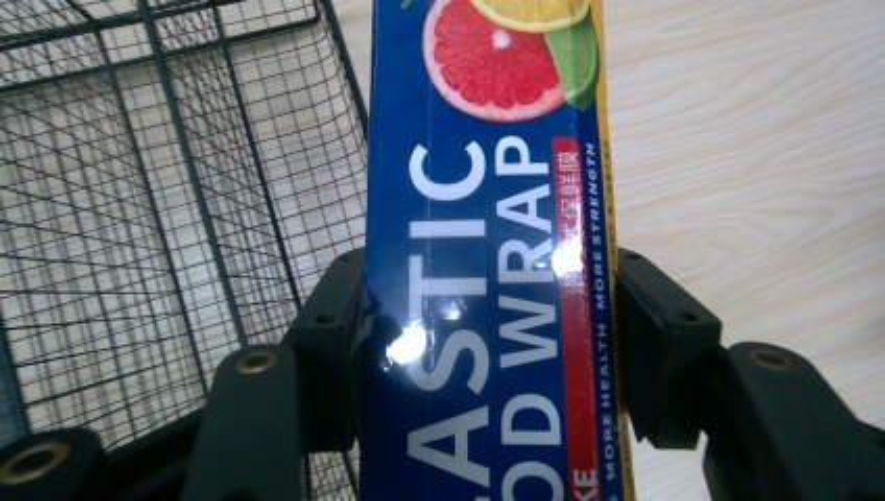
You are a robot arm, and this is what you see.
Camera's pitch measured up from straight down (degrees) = 9
